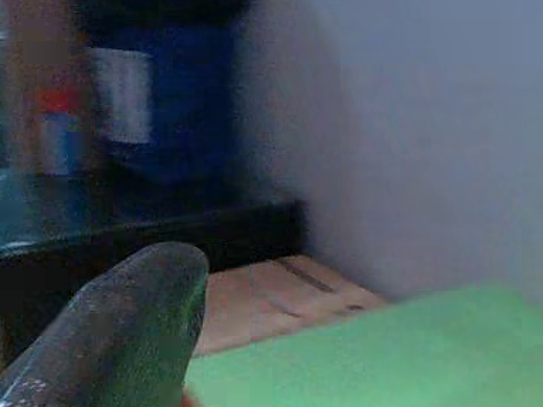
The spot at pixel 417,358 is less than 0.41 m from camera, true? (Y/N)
N
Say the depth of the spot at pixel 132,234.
90.5 cm
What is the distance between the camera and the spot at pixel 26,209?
97.0 cm
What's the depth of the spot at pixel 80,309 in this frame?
7.6 cm
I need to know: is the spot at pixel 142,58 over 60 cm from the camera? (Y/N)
Y
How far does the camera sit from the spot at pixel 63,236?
88.2 cm
